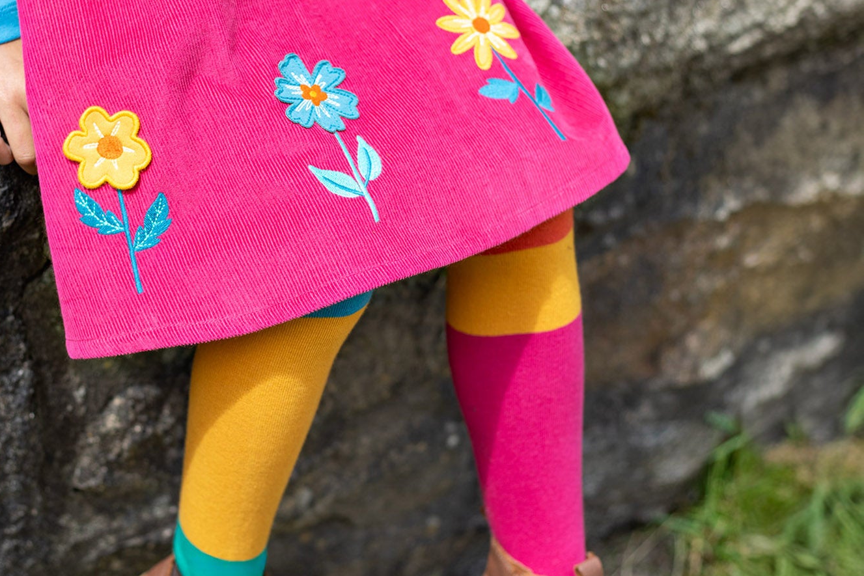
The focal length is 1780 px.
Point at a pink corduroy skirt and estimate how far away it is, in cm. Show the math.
Pixel: (276, 81)
Edges: (20, 6), (612, 176)
Size in the image = √((612 - 20)² + (176 - 6)²) = 616 px
Physical size ≈ 33.4 cm
Depth = focal length × physical size / size in the image = 1780 × 33.4 / 616 = 96.5 cm
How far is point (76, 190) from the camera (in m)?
0.935
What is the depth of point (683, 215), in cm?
133.8
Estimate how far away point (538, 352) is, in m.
1.043
